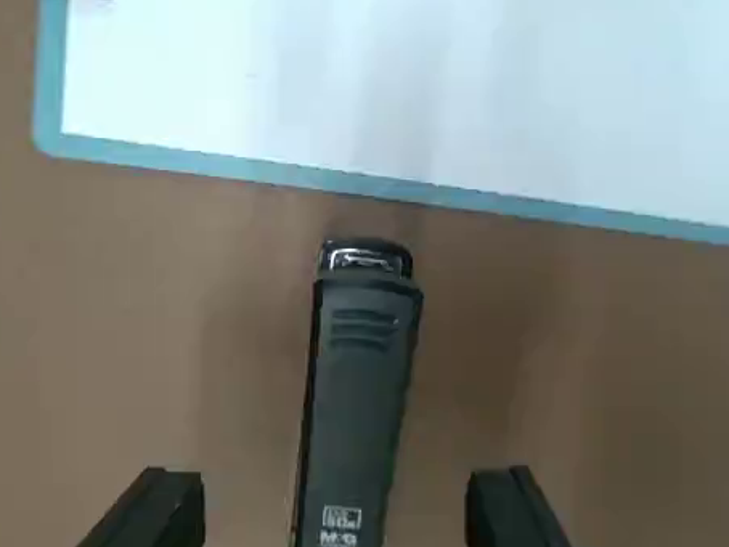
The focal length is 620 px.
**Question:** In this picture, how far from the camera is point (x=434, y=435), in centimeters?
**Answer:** About 27.4 centimeters from the camera.

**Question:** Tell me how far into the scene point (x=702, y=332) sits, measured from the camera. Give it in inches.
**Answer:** I'd say 10.7 inches.

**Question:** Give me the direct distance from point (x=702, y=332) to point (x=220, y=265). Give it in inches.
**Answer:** They're about 8.4 inches apart.

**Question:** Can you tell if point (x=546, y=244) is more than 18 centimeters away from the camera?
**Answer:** Yes.

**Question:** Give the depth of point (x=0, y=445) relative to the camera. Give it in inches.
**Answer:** I'd estimate 10.7 inches.

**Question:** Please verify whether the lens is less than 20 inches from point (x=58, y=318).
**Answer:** Yes.

